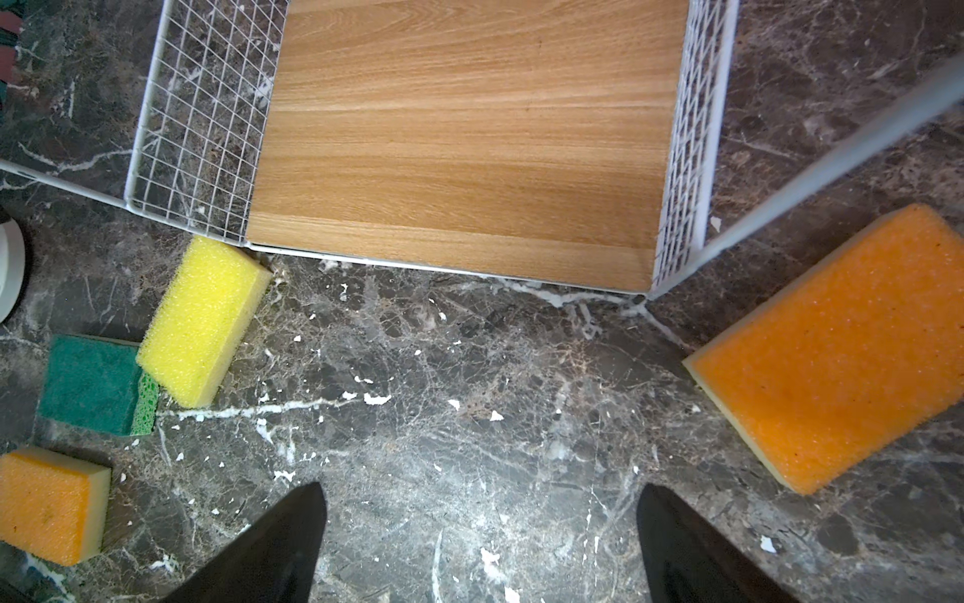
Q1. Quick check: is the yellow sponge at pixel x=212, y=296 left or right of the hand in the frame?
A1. left

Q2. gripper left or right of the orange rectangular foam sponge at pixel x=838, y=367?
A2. left

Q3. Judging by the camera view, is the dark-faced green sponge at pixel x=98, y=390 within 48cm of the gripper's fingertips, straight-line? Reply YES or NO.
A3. YES

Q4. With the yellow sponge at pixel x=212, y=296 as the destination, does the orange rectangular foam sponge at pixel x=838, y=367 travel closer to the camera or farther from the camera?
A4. farther

